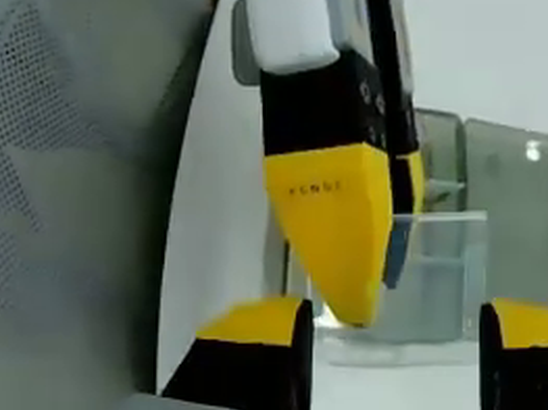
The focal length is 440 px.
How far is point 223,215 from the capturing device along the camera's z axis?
308mm

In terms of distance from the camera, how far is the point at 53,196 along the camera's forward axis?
25.3 cm

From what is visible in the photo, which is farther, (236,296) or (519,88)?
(519,88)

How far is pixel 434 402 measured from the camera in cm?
28.8

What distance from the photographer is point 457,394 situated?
0.948 feet

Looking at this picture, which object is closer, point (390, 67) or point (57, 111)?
point (390, 67)

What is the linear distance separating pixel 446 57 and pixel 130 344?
344 mm

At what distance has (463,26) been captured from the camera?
0.356 metres

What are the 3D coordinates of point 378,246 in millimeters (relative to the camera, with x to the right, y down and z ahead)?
(27, 11, 115)

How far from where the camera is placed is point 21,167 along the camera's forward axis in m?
0.232

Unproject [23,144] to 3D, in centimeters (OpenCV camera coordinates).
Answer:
(-15.1, -2.5, 23.1)

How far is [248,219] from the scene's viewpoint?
0.308m

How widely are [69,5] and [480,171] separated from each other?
0.302 meters

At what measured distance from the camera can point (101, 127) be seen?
0.923 feet

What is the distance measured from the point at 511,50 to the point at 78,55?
37.2 centimetres

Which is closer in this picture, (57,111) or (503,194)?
(57,111)

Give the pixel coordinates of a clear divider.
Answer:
(436, 273)

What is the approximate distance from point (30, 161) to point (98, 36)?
9.1 cm
